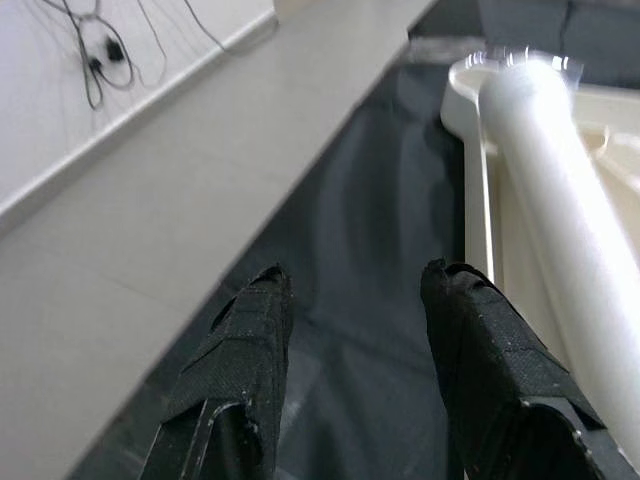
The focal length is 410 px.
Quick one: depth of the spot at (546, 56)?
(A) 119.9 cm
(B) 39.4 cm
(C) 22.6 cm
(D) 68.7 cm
(B)

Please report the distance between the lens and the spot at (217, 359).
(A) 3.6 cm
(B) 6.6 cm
(B)

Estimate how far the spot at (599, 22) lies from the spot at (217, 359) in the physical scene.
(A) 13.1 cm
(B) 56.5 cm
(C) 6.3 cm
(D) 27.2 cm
(B)

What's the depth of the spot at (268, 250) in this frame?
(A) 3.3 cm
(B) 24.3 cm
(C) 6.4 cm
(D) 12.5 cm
(B)

